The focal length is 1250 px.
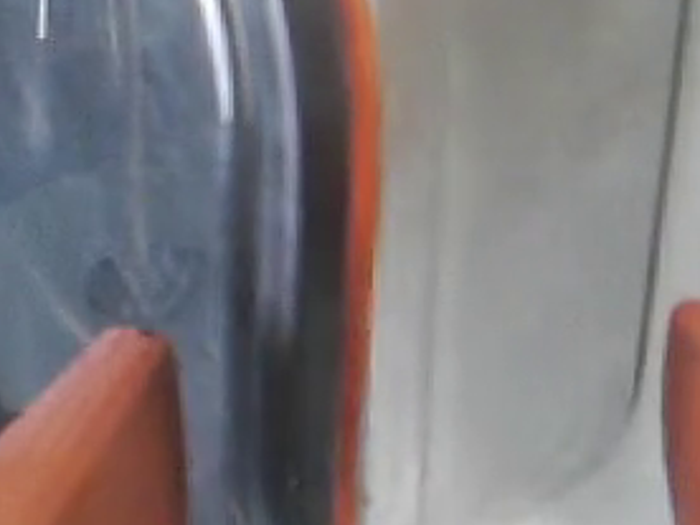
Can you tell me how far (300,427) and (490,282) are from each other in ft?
0.11

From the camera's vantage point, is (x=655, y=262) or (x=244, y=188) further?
(x=655, y=262)

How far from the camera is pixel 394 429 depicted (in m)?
0.15

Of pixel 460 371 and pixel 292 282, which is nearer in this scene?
pixel 292 282

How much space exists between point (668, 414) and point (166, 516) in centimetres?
4.7

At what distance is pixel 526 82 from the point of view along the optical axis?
0.469 feet

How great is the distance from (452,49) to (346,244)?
2.6cm

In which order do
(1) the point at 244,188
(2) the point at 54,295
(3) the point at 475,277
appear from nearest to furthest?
1. (1) the point at 244,188
2. (3) the point at 475,277
3. (2) the point at 54,295

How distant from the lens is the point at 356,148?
4.62 inches

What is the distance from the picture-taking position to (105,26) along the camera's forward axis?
0.14 metres

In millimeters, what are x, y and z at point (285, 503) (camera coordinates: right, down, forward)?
(-6, 24, 133)

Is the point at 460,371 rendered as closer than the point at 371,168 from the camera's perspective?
No

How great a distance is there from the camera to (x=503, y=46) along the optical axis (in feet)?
0.45

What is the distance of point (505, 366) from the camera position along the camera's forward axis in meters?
0.16

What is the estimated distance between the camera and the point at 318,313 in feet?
0.41

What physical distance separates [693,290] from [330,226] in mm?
78

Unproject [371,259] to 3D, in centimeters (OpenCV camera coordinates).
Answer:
(0.2, 0.0, 12.6)

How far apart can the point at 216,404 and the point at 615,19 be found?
66 mm

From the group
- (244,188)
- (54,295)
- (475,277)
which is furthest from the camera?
(54,295)

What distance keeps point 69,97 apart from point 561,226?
6.4 cm

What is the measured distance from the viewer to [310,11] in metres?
0.11

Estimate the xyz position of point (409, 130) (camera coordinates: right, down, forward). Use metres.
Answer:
(0.006, -0.014, 0.129)

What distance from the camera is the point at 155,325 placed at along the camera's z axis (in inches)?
5.85
